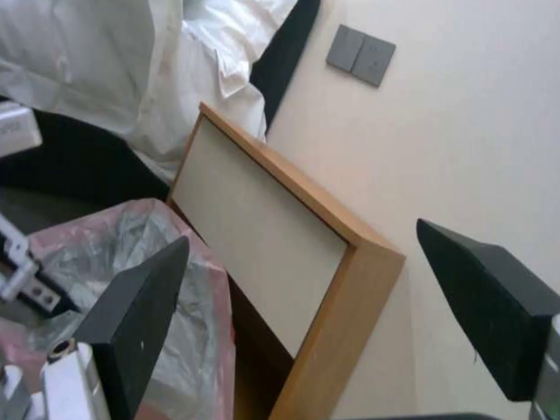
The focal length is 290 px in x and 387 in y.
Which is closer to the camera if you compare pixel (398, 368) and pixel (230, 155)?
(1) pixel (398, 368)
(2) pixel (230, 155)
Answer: 2
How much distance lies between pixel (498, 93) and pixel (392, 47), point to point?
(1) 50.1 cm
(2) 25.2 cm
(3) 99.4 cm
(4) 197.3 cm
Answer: 2
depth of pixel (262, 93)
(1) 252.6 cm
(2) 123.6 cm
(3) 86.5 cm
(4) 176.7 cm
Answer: 3
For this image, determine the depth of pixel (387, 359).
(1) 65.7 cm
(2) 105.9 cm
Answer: 1
